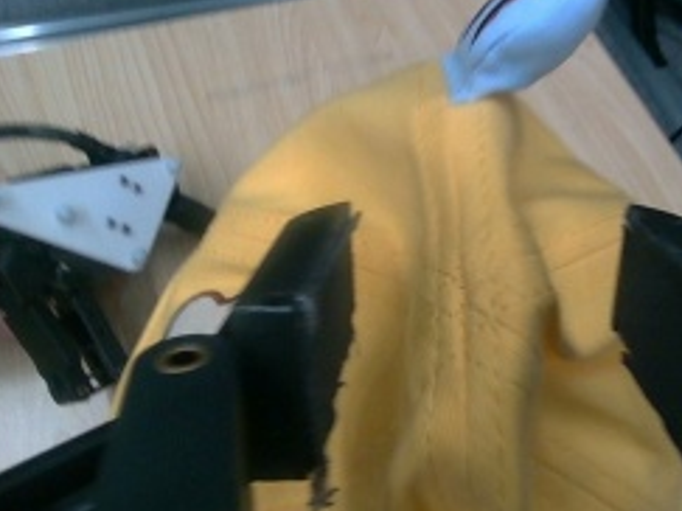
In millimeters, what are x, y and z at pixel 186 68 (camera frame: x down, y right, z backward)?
(-140, -114, -469)

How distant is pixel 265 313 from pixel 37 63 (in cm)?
46.6

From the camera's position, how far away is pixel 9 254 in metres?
0.29

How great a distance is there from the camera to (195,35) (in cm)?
48.3

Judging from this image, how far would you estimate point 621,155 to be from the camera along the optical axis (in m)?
0.46

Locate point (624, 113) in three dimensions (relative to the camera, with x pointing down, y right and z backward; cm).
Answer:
(-11.9, 23.7, -47.9)

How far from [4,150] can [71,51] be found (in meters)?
0.09

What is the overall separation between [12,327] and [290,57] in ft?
0.91

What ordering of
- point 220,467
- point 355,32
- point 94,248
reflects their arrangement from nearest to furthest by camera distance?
point 220,467 → point 94,248 → point 355,32

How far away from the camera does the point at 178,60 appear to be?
0.47m

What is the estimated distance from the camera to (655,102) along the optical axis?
4.196 feet

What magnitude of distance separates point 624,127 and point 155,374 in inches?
19.35

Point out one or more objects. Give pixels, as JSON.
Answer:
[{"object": "yellow fabric", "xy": [478, 313]}]

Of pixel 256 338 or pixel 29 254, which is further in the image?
pixel 29 254

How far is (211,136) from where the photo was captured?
0.45 metres

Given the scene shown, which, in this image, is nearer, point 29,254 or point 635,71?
point 29,254

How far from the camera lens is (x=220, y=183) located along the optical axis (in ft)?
1.42

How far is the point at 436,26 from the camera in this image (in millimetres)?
504
